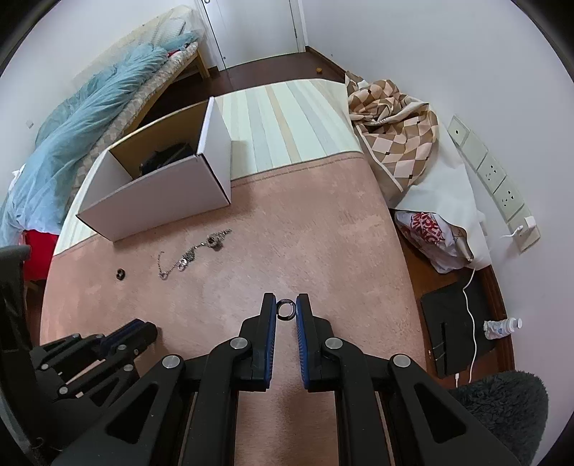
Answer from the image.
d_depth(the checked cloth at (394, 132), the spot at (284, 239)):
39.4 cm
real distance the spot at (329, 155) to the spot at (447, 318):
56.8 cm
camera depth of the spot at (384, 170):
54.8 cm
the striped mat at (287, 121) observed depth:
27.2 cm
